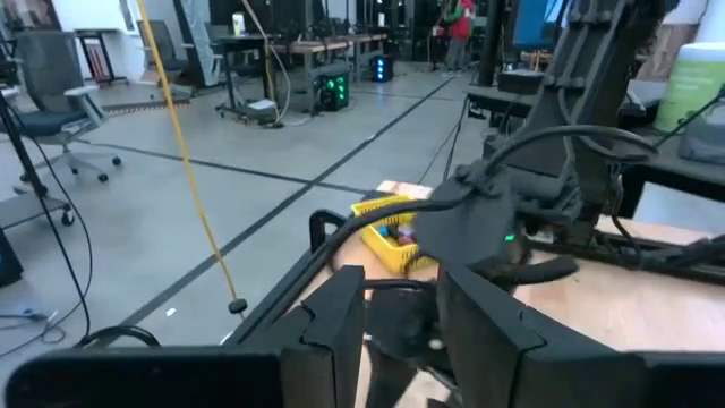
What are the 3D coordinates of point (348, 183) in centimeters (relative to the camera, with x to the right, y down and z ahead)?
(-13.6, -19.4, 291.3)

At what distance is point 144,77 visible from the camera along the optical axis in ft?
19.751

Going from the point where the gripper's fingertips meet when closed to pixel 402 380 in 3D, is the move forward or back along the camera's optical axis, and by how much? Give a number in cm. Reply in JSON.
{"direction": "forward", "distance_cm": 21.3}

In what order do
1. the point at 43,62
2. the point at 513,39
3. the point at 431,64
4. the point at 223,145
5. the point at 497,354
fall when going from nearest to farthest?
the point at 497,354
the point at 513,39
the point at 43,62
the point at 223,145
the point at 431,64

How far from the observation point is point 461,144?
3.638m

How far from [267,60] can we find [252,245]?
3.019 meters

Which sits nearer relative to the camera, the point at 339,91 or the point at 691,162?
the point at 691,162

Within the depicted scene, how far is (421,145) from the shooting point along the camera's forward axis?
368.6 centimetres

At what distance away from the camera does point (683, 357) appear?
0.115ft

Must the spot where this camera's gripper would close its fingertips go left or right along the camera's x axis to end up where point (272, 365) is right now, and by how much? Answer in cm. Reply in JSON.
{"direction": "left", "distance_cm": 1.9}

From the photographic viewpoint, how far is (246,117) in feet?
14.548

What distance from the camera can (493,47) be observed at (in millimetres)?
1116

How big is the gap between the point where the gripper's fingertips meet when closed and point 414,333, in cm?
16.1

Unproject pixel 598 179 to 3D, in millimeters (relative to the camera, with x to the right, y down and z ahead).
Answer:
(333, -40, 520)

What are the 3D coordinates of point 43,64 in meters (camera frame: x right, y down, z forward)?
(-2.371, -1.057, 2.675)

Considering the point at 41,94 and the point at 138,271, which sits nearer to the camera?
the point at 138,271

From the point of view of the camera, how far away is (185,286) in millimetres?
1839

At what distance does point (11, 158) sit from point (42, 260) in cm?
122.2

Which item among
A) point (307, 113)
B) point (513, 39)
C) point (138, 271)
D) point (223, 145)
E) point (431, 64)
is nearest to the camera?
point (513, 39)

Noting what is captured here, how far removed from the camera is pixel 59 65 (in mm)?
2744

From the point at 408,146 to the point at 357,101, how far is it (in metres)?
1.908

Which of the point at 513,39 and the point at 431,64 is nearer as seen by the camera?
the point at 513,39

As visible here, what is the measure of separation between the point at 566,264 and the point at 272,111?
4415 mm

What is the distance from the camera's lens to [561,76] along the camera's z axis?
1.055ft

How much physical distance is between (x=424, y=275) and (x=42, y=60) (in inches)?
135.92

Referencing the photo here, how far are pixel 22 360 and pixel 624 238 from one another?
2.040m

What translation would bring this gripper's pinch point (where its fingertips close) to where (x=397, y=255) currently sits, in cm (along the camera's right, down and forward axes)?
(3.5, 5.0, 42.0)
